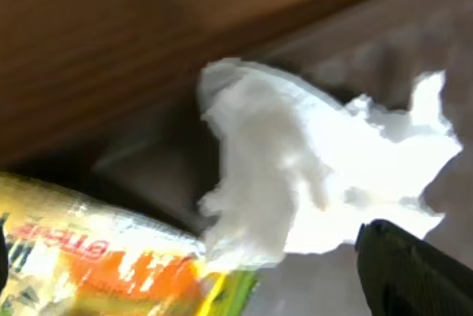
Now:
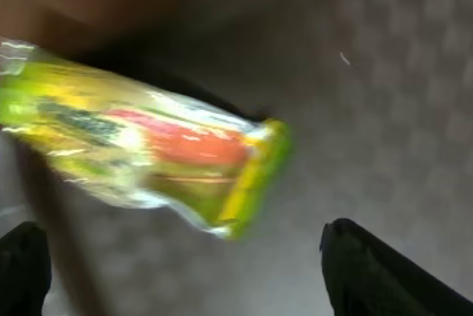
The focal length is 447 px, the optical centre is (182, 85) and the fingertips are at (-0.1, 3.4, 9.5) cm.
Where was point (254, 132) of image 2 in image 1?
[210, 259]
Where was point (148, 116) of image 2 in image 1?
[69, 235]
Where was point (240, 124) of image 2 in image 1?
[193, 245]
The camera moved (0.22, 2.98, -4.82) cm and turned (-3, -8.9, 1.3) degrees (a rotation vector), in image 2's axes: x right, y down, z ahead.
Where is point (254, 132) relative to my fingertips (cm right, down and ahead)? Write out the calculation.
In image 1: (210, 259)
Lens distortion: small
With the camera's turn undone = (210, 259) rotated by (3, 8.9, -1.3) degrees = (284, 235)
Parallax in y = 235 - 132 = 103 px
Pixels from centre = 235 - 85 = 150 px
Depth = (focal length · move down - pixels from centre · move ahead) / parallax = (447 · 2.98 - 150 · (-4.82)) / 103 = (1332.06 - (-723)) / 103 = 2055.06 / 103 = 20.0 cm
Right of the camera = (x - centre x) · depth / focal length = (254 - 182) · 20.0 / 447 = 3.2 cm
Down from the camera = (y - centre y) · depth / focal length = (132 - 85) · 20.0 / 447 = 2.1 cm
From the fingertips = (right, down, depth) - fingertips = (3.2, 2.1, 20.0) - (-0.1, 3.4, 9.5) = (3.3, -1.3, 10.5) cm
Between the fingers? no
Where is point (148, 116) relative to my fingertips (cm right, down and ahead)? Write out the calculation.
In image 1: (69, 235)
Lens distortion: small
With the camera's turn undone = (69, 235) rotated by (3, 8.9, -1.3) degrees = (145, 208)
Parallax in y = 208 - 116 = 92 px
Pixels from centre = 208 - 85 = 123 px
Depth = (focal length · move down - pixels from centre · move ahead) / parallax = (447 · 2.98 - 123 · (-4.82)) / 92 = (1332.06 - (-592.86)) / 92 = 1924.92 / 92 = 20.9 cm
Right of the camera = (x - centre x) · depth / focal length = (148 - 182) · 20.9 / 447 = -1.6 cm
Down from the camera = (y - centre y) · depth / focal length = (116 - 85) · 20.9 / 447 = 1.4 cm
From the fingertips = (right, down, depth) - fingertips = (-1.6, 1.4, 20.9) - (-0.1, 3.4, 9.5) = (-1.5, -2.0, 11.4) cm
Between the fingers? no
